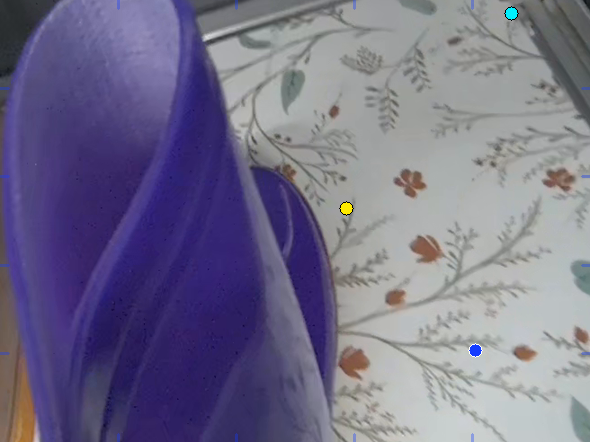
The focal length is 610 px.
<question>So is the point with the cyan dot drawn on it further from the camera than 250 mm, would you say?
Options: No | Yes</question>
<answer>Yes</answer>
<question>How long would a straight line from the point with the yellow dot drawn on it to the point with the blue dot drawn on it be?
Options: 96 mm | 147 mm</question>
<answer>96 mm</answer>
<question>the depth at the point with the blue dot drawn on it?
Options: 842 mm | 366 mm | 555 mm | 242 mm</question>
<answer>366 mm</answer>
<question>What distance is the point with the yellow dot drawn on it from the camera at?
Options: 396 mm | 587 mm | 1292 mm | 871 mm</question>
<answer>396 mm</answer>
